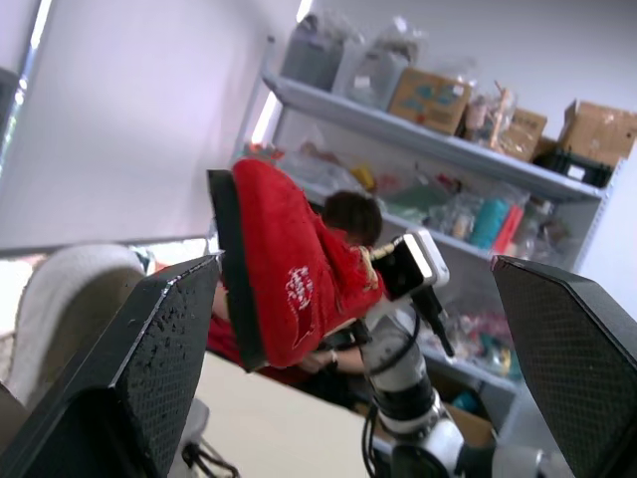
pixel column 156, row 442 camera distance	7 cm
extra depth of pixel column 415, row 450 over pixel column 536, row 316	30 cm
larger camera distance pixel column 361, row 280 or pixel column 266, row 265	pixel column 361, row 280
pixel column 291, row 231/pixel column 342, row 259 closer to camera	pixel column 291, row 231
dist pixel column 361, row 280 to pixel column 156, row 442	16 cm
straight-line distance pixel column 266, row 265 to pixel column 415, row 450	32 cm
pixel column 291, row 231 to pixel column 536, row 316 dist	11 cm
